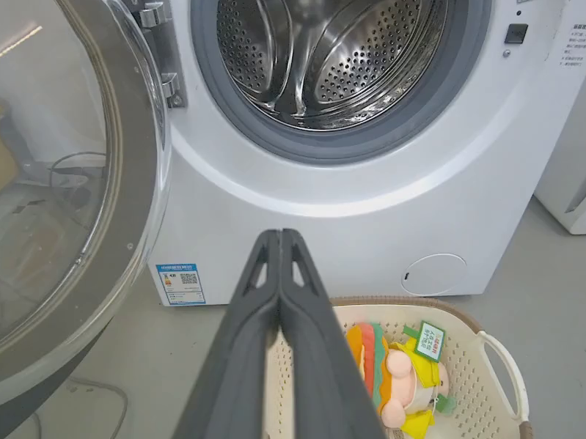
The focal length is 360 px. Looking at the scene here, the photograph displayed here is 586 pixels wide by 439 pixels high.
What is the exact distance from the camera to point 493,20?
403 mm

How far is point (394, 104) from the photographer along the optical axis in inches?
19.54

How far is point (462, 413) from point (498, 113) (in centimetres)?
40.5

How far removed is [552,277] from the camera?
2.457 feet

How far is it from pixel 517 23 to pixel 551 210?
0.656 m

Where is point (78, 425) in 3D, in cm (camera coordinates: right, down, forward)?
(-33.1, 31.9, 53.6)

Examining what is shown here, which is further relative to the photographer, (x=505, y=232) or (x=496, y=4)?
(x=505, y=232)

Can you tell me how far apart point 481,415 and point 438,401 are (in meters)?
0.061

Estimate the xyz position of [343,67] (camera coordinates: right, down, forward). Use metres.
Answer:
(0.104, -0.323, 0.756)

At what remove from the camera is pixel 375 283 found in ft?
2.122

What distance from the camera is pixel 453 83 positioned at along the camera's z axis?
0.446 meters

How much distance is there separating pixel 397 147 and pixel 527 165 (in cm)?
18.6

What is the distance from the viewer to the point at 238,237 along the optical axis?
1.863 ft

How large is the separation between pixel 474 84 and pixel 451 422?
453 mm

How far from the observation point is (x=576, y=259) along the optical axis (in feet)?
2.568

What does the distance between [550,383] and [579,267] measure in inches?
12.73

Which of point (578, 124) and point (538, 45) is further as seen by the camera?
point (578, 124)

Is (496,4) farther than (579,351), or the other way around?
(579,351)

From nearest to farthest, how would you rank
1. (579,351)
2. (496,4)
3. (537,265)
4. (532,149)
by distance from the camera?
(496,4), (532,149), (579,351), (537,265)

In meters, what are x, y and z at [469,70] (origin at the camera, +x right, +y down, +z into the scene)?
(0.215, -0.183, 0.438)

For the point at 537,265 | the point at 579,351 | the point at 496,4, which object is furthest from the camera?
the point at 537,265

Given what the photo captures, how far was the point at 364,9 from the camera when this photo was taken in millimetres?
684

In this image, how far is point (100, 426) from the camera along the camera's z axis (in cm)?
53.5
